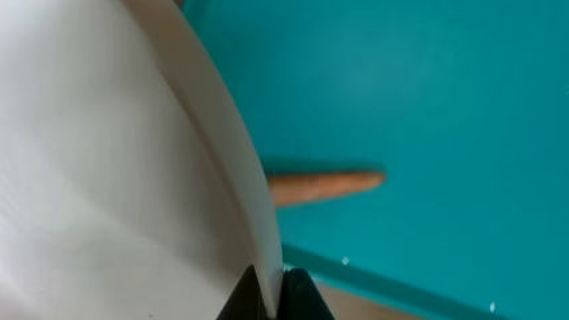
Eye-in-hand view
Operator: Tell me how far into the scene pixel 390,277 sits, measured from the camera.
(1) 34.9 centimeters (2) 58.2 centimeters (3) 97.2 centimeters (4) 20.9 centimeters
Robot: 1
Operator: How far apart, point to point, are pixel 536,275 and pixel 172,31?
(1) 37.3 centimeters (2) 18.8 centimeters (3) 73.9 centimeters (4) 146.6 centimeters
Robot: 1
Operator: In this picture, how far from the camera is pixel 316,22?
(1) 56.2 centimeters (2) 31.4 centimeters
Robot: 2
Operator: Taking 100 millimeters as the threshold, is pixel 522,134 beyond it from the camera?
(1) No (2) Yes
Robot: 2
